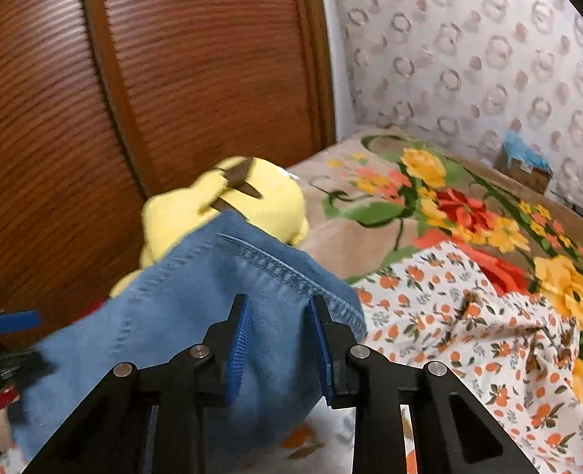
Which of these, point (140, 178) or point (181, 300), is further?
point (140, 178)

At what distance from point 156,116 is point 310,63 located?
590mm

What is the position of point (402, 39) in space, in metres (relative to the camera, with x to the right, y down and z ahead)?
(0.709, -1.223, 1.201)

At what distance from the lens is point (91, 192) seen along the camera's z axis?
48.7cm

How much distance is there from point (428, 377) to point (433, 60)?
175.4 centimetres

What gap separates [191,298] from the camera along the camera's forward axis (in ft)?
0.428

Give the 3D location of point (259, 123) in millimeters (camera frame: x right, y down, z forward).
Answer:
(-95, -349, 759)

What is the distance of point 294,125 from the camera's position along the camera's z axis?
0.879 m

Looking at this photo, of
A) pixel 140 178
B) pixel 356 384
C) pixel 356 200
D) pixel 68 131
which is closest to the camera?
pixel 356 384

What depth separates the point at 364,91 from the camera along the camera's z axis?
1628 millimetres

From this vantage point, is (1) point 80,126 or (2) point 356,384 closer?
(2) point 356,384

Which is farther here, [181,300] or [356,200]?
[356,200]

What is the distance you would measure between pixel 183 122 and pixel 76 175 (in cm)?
29.4

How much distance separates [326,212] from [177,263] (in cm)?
51.1

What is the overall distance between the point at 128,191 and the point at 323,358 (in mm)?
655

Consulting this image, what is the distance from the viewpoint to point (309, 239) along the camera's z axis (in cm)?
57.8

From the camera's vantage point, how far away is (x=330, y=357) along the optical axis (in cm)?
7.8

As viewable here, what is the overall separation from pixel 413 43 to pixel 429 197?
123.2 centimetres

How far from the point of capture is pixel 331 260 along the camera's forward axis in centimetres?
53.1

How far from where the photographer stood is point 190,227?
41.1 cm

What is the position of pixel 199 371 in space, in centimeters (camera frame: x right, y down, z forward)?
(-2.7, 4.0, 6.8)

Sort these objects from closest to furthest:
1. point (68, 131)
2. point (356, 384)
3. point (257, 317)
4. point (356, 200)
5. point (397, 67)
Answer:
point (356, 384) < point (257, 317) < point (68, 131) < point (356, 200) < point (397, 67)

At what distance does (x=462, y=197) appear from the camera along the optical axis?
2.240 feet
